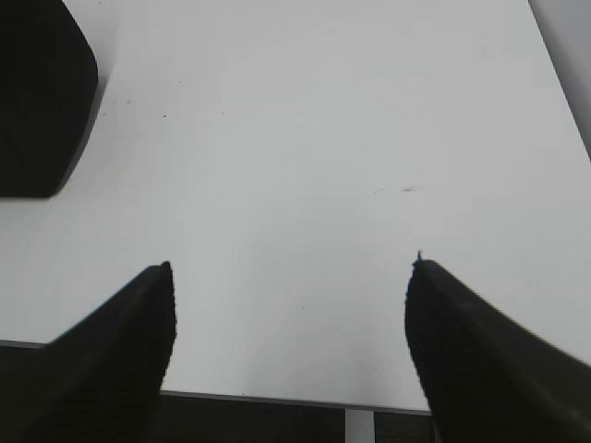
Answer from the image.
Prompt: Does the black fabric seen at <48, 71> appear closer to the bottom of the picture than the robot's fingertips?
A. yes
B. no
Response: B

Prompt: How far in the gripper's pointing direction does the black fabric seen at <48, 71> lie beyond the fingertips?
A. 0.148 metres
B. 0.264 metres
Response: B

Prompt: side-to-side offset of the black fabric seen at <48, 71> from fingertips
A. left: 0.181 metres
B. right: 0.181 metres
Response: A

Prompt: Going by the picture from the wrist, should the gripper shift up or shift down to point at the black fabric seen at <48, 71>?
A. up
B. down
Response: A

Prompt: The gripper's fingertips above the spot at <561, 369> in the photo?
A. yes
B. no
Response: A

